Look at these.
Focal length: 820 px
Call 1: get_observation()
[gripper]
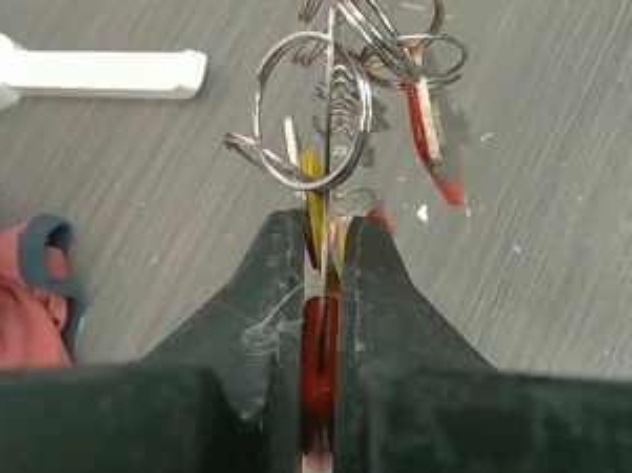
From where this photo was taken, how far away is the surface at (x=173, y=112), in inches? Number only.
23.4
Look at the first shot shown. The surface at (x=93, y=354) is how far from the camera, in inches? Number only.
21.9
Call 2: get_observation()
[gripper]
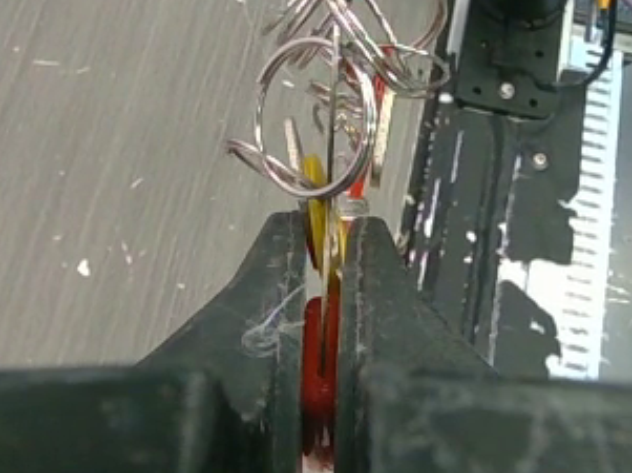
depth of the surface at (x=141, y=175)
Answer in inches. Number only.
21.6
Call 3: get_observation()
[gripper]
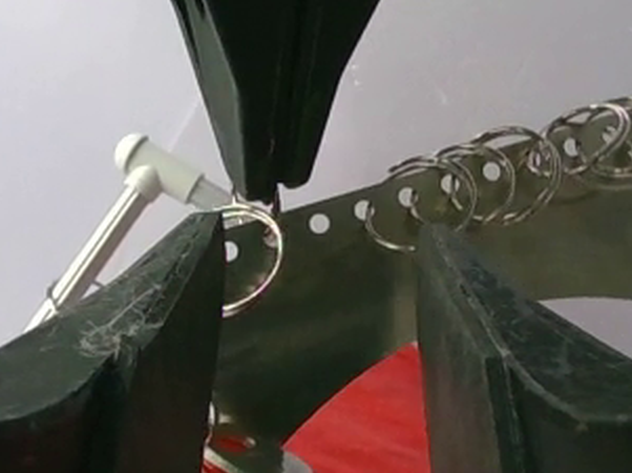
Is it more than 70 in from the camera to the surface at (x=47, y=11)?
No.
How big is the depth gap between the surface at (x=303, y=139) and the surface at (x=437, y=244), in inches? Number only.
1.2
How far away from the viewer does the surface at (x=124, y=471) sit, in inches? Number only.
3.3
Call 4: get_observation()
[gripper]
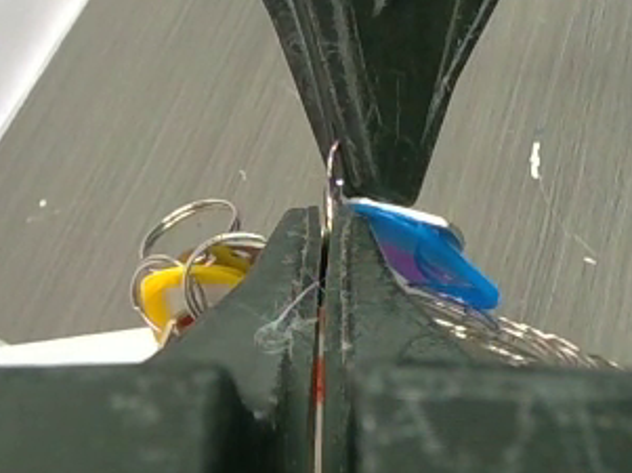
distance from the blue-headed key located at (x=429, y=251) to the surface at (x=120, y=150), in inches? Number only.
25.9
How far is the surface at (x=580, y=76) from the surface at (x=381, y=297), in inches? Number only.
22.7
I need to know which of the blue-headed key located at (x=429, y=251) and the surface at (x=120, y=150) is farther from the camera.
surface at (x=120, y=150)
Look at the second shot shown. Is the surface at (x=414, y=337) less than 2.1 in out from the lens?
No.
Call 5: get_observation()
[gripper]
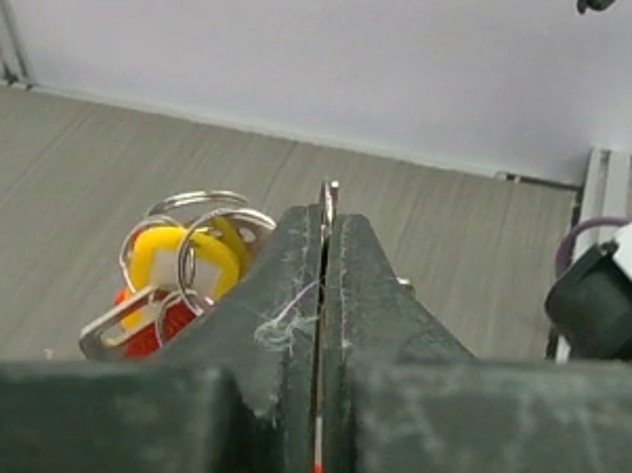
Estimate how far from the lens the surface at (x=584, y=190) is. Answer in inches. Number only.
31.8
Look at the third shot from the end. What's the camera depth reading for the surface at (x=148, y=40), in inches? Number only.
31.0
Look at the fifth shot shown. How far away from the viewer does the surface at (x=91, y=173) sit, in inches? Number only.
34.4
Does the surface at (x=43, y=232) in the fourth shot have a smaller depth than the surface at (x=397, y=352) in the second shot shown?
No.
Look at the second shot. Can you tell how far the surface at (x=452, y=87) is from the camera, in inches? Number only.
22.5
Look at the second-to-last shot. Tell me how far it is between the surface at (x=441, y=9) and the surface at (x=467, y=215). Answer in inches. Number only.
17.9
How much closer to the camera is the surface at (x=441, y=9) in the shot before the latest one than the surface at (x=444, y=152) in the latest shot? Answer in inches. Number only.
27.8
